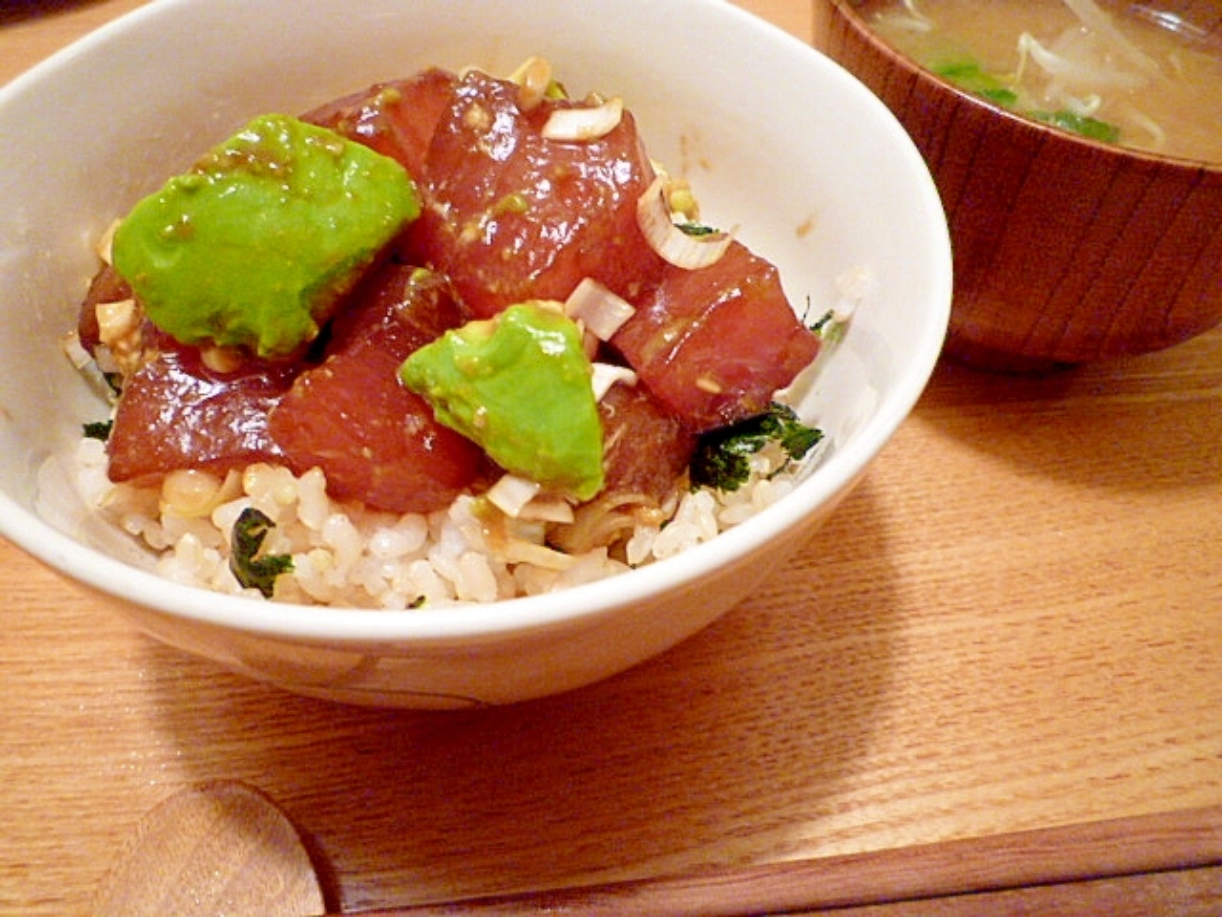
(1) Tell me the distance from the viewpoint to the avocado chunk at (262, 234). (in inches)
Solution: 8.2in
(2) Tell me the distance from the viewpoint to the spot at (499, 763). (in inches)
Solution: 8.8in
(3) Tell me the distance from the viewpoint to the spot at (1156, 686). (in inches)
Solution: 9.3in
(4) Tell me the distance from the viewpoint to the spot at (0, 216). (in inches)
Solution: 8.8in
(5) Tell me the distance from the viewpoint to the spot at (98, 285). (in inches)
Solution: 9.4in
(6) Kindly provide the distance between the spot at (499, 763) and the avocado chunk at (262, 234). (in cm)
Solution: 7.9cm
